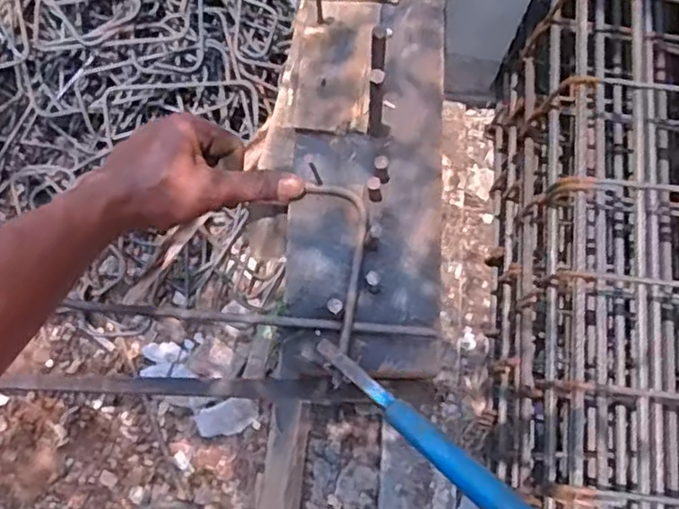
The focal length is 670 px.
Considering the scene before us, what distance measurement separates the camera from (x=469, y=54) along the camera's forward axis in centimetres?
125.9

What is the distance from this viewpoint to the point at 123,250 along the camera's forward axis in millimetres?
1248

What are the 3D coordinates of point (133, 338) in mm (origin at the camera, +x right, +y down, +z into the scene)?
(-381, 155, 1240)

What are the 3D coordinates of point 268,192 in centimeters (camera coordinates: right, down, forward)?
(-5.4, -4.8, 51.6)

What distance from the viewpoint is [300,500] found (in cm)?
120.8

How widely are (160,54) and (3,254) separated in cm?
88.9

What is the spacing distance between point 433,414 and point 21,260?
937 mm

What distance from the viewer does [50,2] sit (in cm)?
114.7

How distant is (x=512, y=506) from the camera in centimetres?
40.4

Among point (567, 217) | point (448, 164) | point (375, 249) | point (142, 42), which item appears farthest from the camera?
point (448, 164)

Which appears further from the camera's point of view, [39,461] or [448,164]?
[448,164]

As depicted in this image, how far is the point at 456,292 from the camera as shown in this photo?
1.271 m

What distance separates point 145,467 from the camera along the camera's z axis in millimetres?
1199

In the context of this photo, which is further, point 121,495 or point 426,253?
point 121,495

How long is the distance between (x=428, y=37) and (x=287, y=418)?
0.814m

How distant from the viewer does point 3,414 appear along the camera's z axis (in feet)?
3.812

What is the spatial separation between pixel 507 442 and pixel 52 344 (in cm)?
80.5

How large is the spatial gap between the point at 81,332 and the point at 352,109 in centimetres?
88.1

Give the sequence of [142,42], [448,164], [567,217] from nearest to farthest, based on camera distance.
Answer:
[567,217]
[142,42]
[448,164]

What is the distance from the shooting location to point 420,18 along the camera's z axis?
56.3cm

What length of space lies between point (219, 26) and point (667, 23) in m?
0.772

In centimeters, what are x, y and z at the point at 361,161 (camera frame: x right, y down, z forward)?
(1.7, -7.5, 53.8)
